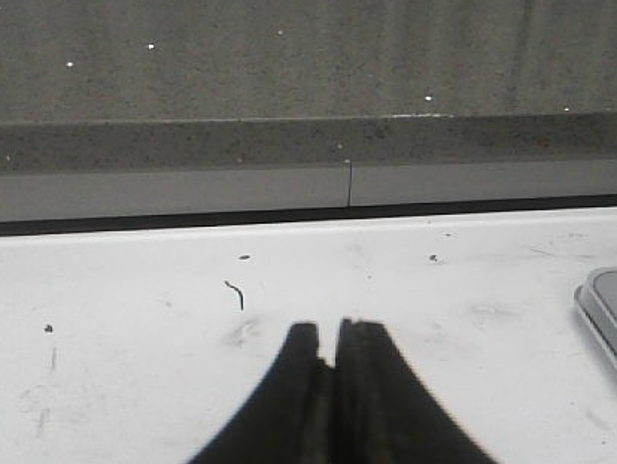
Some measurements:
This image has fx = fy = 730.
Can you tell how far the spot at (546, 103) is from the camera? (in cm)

57.8

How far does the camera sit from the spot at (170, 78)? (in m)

0.603

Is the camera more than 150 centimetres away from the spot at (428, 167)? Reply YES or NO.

NO.

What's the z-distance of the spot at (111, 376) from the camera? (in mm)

461

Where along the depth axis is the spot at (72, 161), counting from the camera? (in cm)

55.1

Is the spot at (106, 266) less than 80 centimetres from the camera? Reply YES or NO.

YES.

